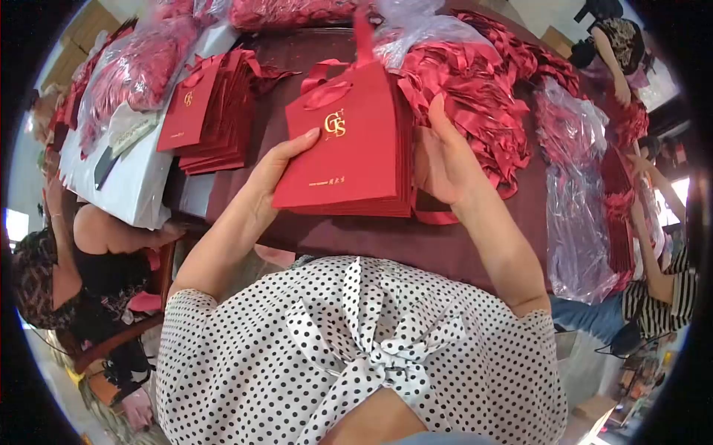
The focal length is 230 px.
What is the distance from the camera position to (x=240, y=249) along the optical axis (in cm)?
26.7

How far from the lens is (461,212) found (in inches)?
9.68

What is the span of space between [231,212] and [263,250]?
76.4 cm

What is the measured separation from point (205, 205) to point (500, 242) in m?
0.446

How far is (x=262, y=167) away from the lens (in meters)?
0.234

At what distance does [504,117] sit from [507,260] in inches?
9.72

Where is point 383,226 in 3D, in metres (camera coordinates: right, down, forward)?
(0.041, 0.007, 0.337)

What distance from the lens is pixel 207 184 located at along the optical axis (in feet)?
1.106

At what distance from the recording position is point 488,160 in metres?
0.337

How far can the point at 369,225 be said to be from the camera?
0.337m

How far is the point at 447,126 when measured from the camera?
0.192 m

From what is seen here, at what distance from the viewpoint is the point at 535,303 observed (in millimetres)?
232

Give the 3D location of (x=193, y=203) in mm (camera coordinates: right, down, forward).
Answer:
(-294, -33, 333)

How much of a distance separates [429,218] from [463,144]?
0.169 m

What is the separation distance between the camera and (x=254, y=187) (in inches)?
9.52

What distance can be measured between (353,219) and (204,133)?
274 mm

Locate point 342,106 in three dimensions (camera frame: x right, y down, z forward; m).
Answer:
(-0.014, -0.118, 0.212)
